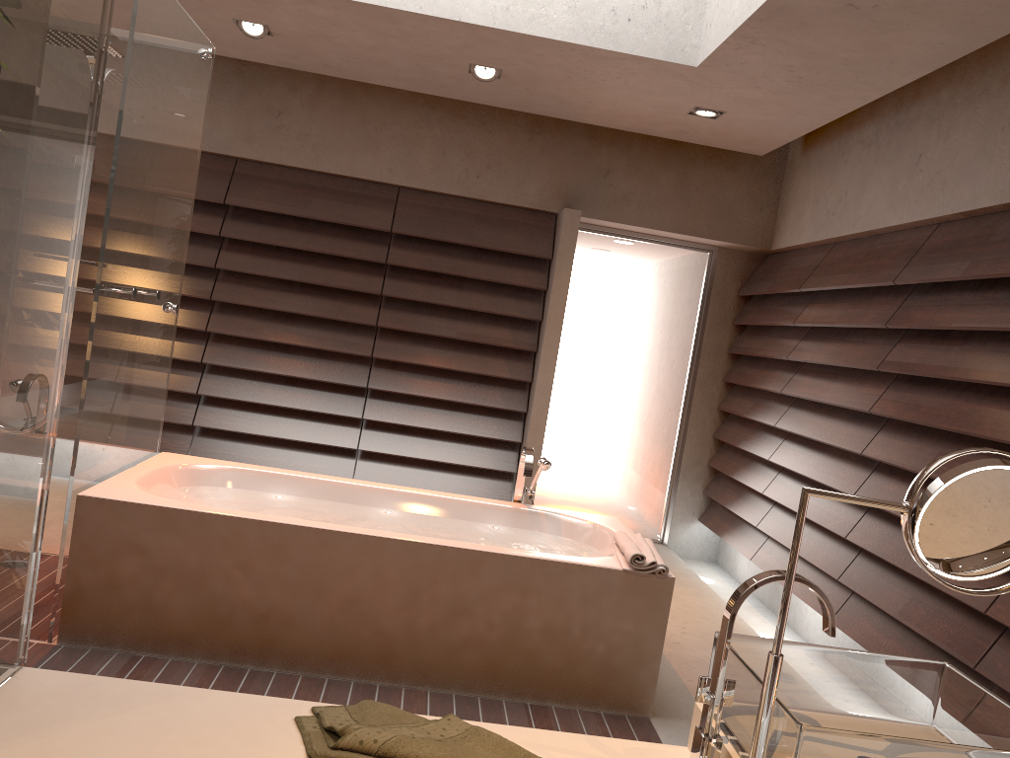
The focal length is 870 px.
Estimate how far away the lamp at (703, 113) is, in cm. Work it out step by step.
Opposite edges: (690, 110), (721, 116)
True size ≈ 16.1 cm
Apparent size = √((721 − 690)² + (116 − 110)²) = 32 px
Depth = focal length × true size ÷ apparent size = 870 × 16.1 ÷ 32 = 437.7 cm
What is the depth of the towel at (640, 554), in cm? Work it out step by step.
Opposite edges: (614, 533), (666, 572)
True size ≈ 23.6 cm
Apparent size = √((666 − 614)² + (572 − 533)²) = 65 px
Depth = focal length × true size ÷ apparent size = 870 × 23.6 ÷ 65 = 315.9 cm
